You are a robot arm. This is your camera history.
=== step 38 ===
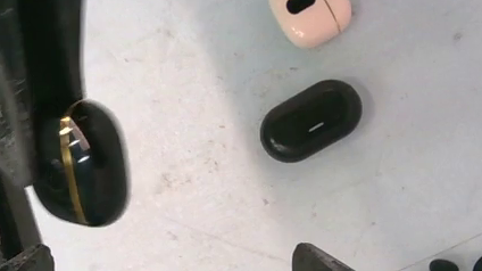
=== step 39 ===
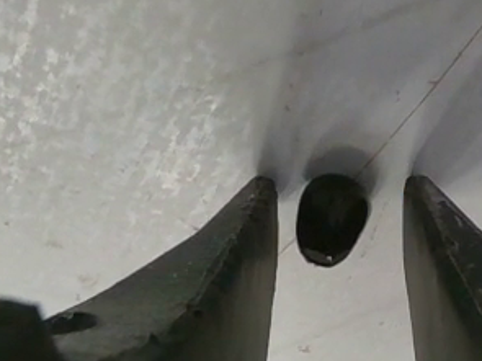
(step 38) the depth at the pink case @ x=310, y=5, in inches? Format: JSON {"estimate_in": 12.4}
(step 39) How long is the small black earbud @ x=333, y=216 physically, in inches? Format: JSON {"estimate_in": 0.8}
